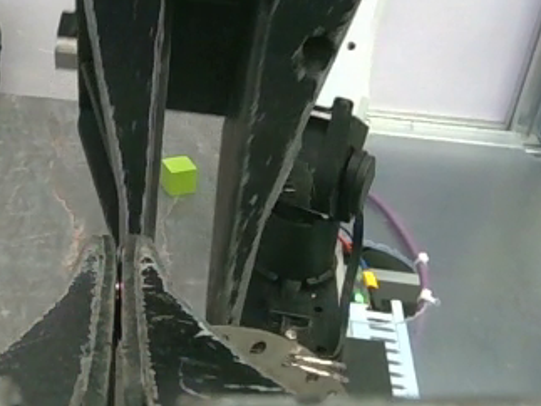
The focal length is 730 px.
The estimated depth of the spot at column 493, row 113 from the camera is 33.1 inches.
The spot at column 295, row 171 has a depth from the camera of 19.2 inches.
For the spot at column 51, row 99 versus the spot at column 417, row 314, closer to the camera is the spot at column 417, row 314.
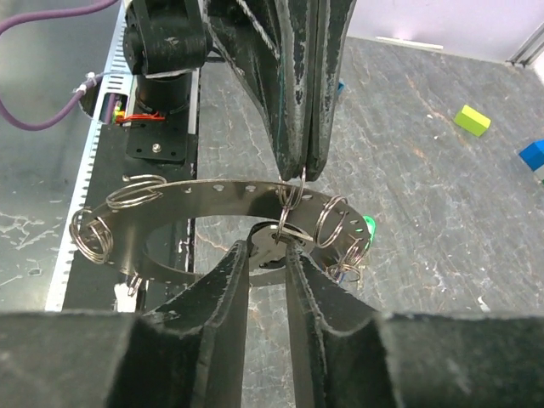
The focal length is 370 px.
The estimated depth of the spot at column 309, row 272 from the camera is 4.2 inches.
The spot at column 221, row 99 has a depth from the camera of 20.7 inches.
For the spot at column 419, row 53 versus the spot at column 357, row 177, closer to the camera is the spot at column 357, row 177.
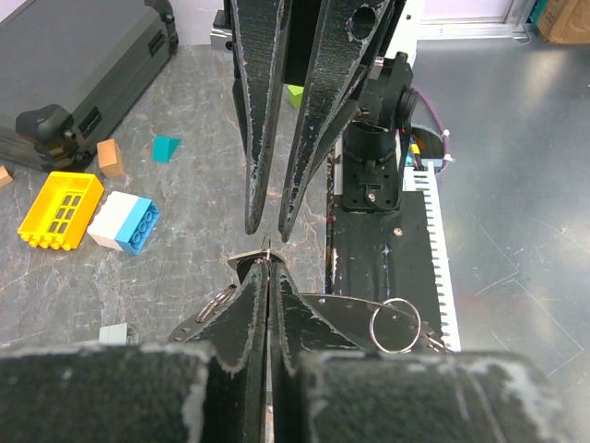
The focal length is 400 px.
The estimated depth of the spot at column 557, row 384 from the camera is 15.0 inches.
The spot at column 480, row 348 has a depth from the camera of 15.8 inches.
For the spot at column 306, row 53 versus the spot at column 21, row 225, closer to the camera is the spot at column 306, row 53.
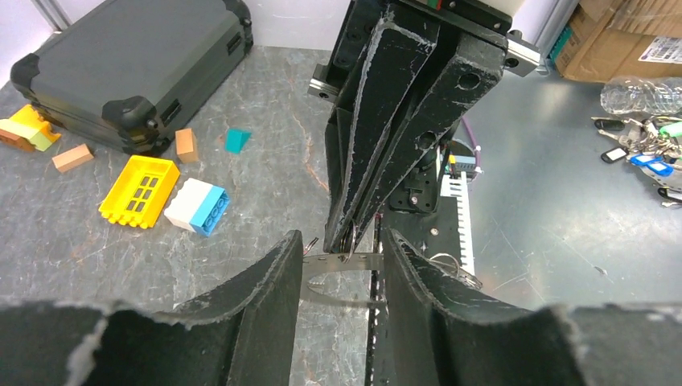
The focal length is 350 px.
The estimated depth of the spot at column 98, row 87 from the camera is 19.3 inches.
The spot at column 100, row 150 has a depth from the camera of 22.2 inches.
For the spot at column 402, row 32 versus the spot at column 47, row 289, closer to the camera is the spot at column 402, row 32.
